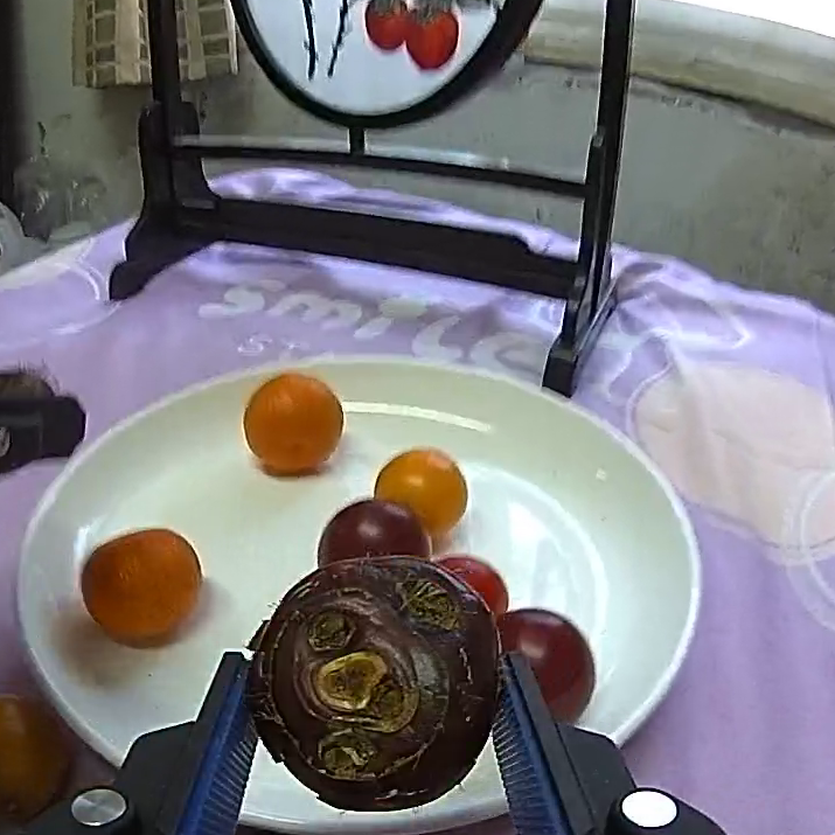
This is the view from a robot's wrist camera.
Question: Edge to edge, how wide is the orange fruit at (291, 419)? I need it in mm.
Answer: About 44 mm

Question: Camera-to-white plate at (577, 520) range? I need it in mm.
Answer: About 299 mm

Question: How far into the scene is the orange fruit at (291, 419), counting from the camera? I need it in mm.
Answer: About 311 mm

